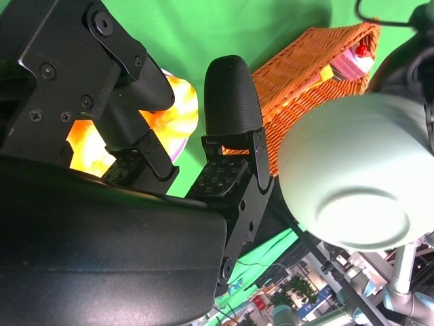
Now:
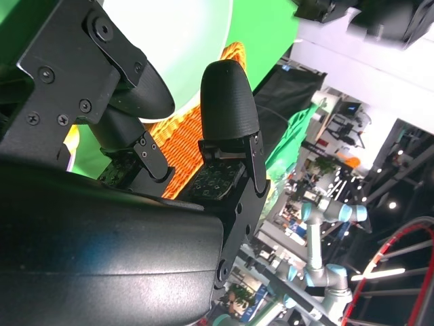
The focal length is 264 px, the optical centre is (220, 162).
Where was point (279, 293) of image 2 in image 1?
[349, 304]
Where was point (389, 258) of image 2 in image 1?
out of view
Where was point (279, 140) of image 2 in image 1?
hidden
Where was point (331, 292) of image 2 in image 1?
[413, 324]
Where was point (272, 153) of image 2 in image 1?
hidden
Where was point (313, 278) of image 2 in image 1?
[394, 302]
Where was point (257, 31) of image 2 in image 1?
[393, 18]
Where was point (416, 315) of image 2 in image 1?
out of view
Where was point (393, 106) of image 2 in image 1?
out of view
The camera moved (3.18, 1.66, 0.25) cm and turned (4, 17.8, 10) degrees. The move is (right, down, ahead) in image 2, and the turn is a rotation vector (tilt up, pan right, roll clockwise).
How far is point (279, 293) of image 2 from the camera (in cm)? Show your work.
Same point in image 1: (349, 304)
Lens distortion: small
Without the rotation = (349, 304) rotated by (-4, -17.8, -10) degrees = (283, 295)
Parallax in x = 283 - 279 = 4 px, too small to triangulate
Depth by eye ≈ 133.9 cm
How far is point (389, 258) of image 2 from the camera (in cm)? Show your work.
Same point in image 1: out of view, so can't triangulate
Depth by eye ≈ 446.9 cm
